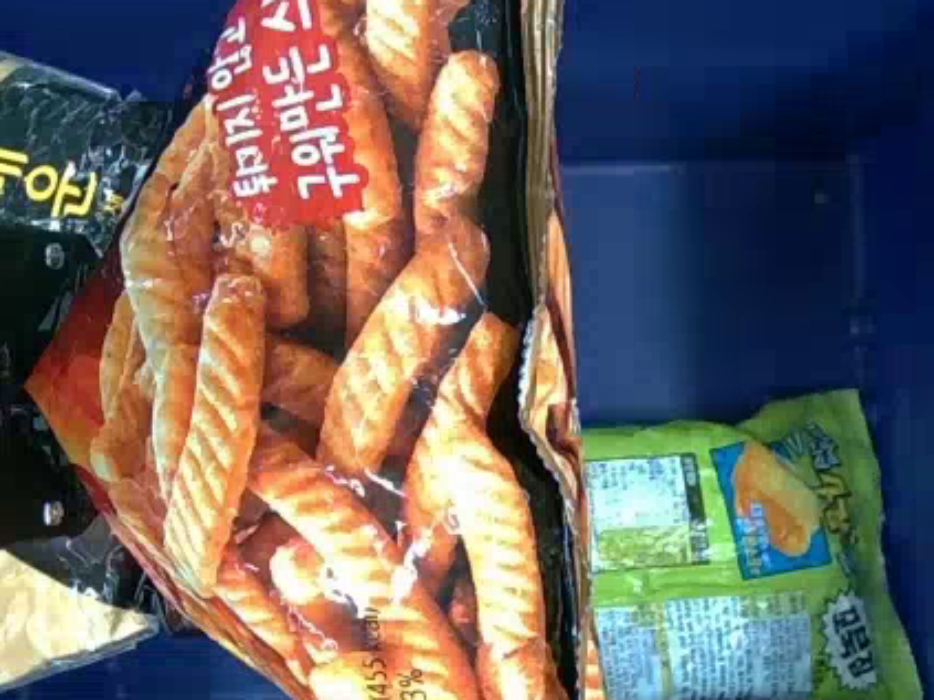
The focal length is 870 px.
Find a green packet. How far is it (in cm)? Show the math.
Location: (738, 555)
Edge pixels: (723, 426), (765, 699)
Span in pixels = √((765 - 723)² + (699 - 426)²) = 276 px
Real span ≈ 7.3 cm
Distance from the camera = focal length · real span / span in pixels = 870 · 7.3 / 276 = 23.0 cm
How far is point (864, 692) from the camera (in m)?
0.229
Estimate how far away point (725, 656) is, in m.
0.228
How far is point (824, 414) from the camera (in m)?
0.248
